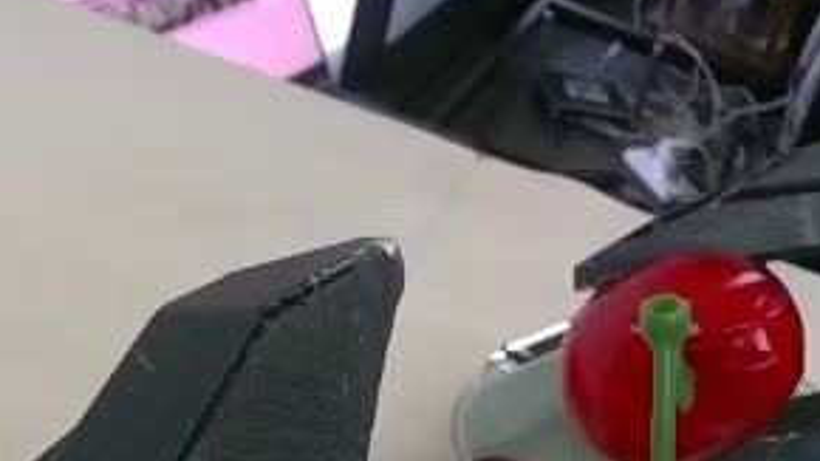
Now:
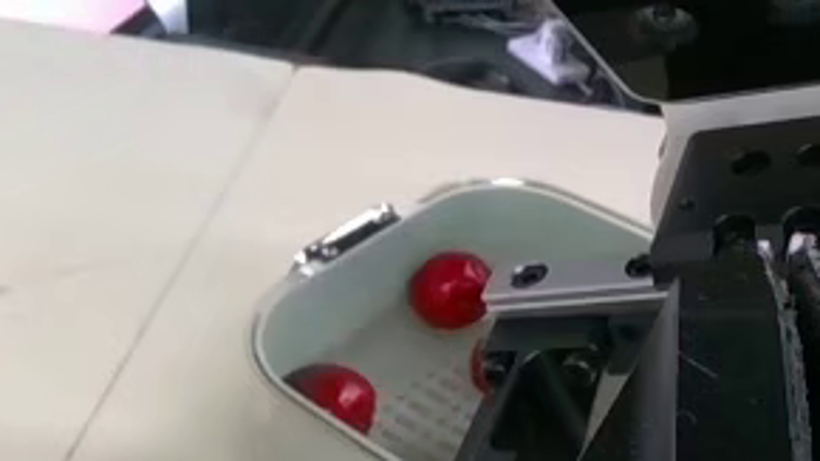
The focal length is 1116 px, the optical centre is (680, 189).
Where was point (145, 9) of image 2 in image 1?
[321, 63]
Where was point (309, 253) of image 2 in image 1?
[508, 352]
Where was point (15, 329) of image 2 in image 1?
hidden
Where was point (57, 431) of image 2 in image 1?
out of view
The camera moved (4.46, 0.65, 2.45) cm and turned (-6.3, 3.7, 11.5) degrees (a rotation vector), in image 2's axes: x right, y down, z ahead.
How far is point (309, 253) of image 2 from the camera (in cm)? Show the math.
In image 1: (508, 352)
Lens distortion: small
Without the rotation = (508, 352) rotated by (6.3, -3.7, -11.5) degrees = (460, 268)
Parallax in x = 460 - 309 = 151 px
Pixels from centre = 460 - 680 = -220 px
Depth = (focal length * move right - pixels from centre * move ahead) / parallax = (1116 * 4.46 - (-220) * 2.45) / 151 = (4977.36 - (-539)) / 151 = 5516.36 / 151 = 36.5 cm
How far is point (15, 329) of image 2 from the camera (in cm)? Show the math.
In image 1: hidden, so can't triangulate
Estimated depth ≈ 41.5 cm
